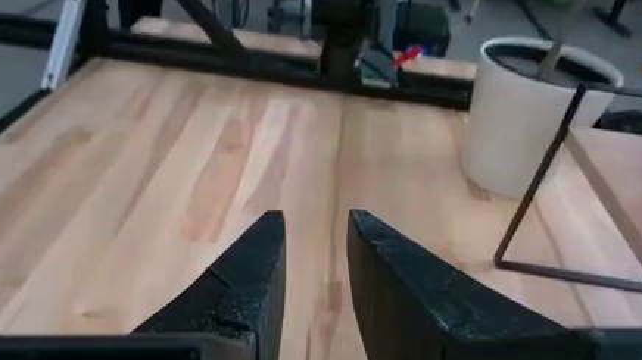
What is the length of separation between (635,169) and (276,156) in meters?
0.332

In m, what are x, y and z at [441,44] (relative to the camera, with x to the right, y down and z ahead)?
(0.507, -0.579, 2.075)

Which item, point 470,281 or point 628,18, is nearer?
point 470,281

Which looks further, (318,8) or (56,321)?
(318,8)

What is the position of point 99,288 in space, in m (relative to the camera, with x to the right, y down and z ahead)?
(-0.171, 0.084, 0.359)

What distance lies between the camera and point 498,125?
49.1 cm

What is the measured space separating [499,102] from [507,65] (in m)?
0.040

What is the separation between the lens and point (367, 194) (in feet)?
1.656

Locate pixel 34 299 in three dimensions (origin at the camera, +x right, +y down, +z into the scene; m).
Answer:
(-0.213, 0.089, 0.343)

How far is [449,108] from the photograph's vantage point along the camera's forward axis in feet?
2.264

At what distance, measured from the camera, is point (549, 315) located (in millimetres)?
410

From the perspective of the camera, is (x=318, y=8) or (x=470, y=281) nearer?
(x=470, y=281)

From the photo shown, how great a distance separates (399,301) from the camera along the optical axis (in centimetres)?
7.8

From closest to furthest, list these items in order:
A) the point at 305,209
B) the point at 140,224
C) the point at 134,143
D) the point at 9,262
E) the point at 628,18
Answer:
the point at 9,262
the point at 140,224
the point at 305,209
the point at 134,143
the point at 628,18

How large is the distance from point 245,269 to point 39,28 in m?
0.793

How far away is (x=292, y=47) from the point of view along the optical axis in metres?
0.773

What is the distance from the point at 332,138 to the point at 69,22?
15.28 inches

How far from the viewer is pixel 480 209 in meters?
0.514

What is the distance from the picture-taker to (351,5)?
23.23 inches

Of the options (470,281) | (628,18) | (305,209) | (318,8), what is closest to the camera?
(470,281)

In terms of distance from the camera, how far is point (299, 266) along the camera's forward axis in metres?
0.411

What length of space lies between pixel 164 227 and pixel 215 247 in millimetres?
53

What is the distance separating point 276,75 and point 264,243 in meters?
0.617
